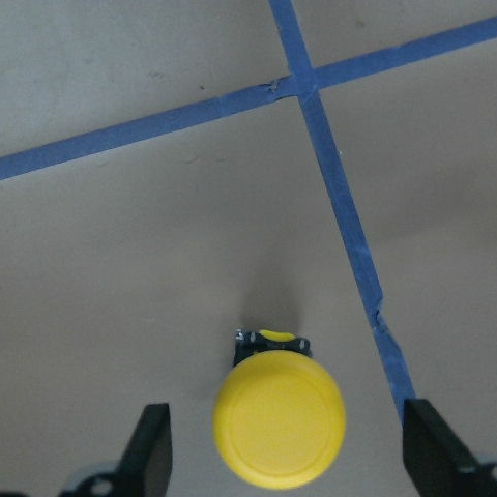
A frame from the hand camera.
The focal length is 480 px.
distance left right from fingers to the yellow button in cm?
left 0.2
